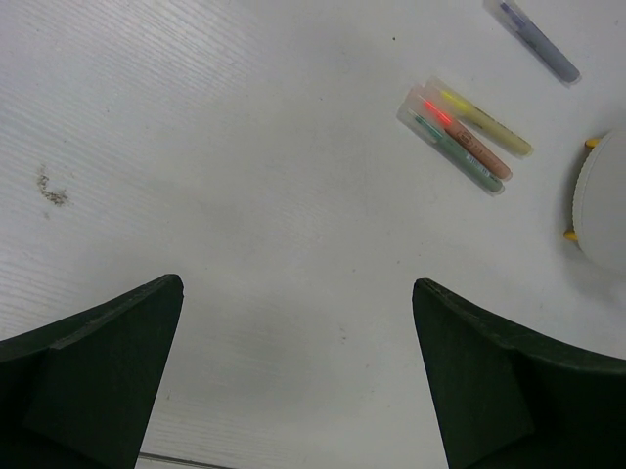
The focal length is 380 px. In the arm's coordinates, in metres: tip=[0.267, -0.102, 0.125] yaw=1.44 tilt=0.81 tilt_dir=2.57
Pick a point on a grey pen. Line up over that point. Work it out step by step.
Grey pen: pixel (536, 39)
Going straight down, the gripper lands at: (231, 239)
Offset right in the image ≈ 0.246 m
Offset up in the image ≈ 0.152 m
Image right, in the arm's axes = (cos(yaw), sin(yaw)) = (cos(1.44), sin(1.44)) = (0.130, 0.991)
Image up, in the arm's axes = (-sin(yaw), cos(yaw)) = (-0.991, 0.130)
Move = offset right × image right + offset up × image up = 0.246 × (0.130, 0.991) + 0.152 × (-0.991, 0.130) = (-0.119, 0.264) m
Target = tip + move = (0.267, -0.102) + (-0.119, 0.264) = (0.148, 0.162) m
Length of the move = √((-0.119)² + 0.264²) = 0.290 m
Lined up to begin with (within 0.02 m)? 0.290 ≥ 0.02, so no
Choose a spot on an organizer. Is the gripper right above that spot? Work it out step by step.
Organizer: pixel (602, 205)
Going straight down, the gripper lands at: (231, 239)
Offset right in the image ≈ 0.301 m
Offset up in the image ≈ 0.019 m
Image right, in the arm's axes = (cos(yaw), sin(yaw)) = (cos(1.44), sin(1.44)) = (0.130, 0.991)
Image up, in the arm's axes = (-sin(yaw), cos(yaw)) = (-0.991, 0.130)
Move = offset right × image right + offset up × image up = 0.301 × (0.130, 0.991) + 0.019 × (-0.991, 0.130) = (0.020, 0.301) m
Target = tip + move = (0.267, -0.102) + (0.020, 0.301) = (0.287, 0.199) m
Length of the move = √(0.020² + 0.301²) = 0.302 m
Lined up (within 0.02 m)? 0.302 ≥ 0.02, so no
